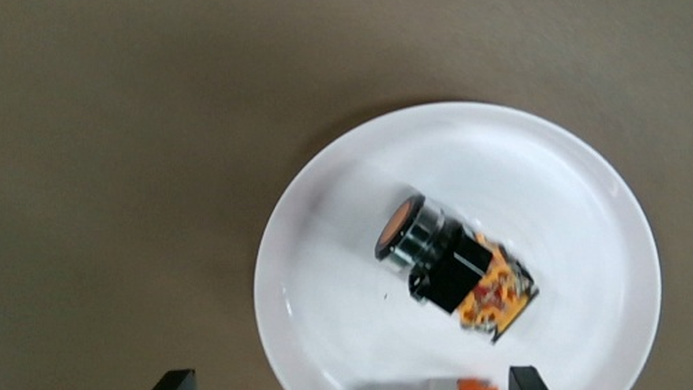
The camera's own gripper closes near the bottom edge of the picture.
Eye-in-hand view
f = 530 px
[request] Please say distance from gripper finger tip until the orange switch at (453, 267).
[reply] approx. 77 mm
[request] camera to the white plate at (589, 197) distance pls
[reply] approx. 239 mm
[request] How far vertically does the white plate at (589, 197) sit from the gripper's forward line, in the gripper's own frame?
[reply] up: 45 mm
